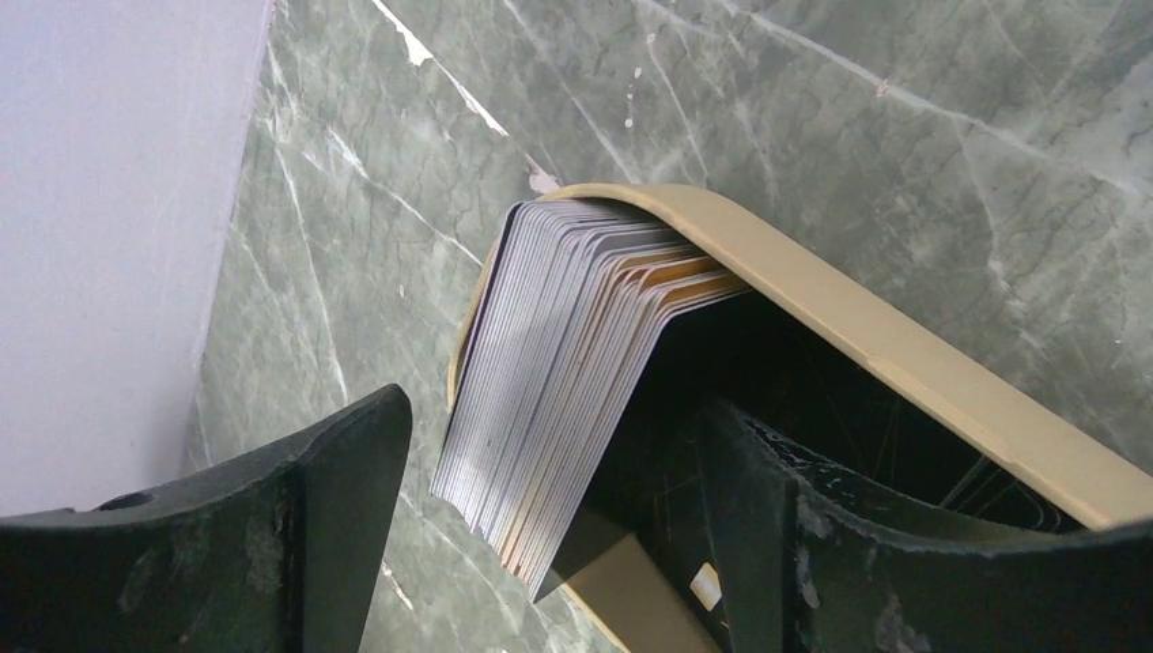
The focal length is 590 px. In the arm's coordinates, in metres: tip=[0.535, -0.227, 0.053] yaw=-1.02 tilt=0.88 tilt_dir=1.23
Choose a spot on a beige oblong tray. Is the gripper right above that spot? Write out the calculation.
Beige oblong tray: at (1062, 463)
Spot straight below the gripper: (550, 399)
Gap right in the image ≈ 0.101 m
Gap up in the image ≈ 0.008 m (measured in the arm's xy plane; from this camera angle, the point appears below the landing spot)
Image right, in the arm's axes = (cos(yaw), sin(yaw)) = (cos(-1.02), sin(-1.02)) = (0.523, -0.852)
Image up, in the arm's axes = (-sin(yaw), cos(yaw)) = (0.852, 0.523)
Move = gap right × image right + gap up × image up = 0.101 × (0.523, -0.852) + 0.008 × (0.852, 0.523) = (0.060, -0.082) m
New position = tip + move = (0.535, -0.227) + (0.060, -0.082) = (0.595, -0.309) m
Length of the move = √(0.060² + (-0.082)²) = 0.102 m
Lined up (within 0.02 m)? 0.102 ≥ 0.02, so no
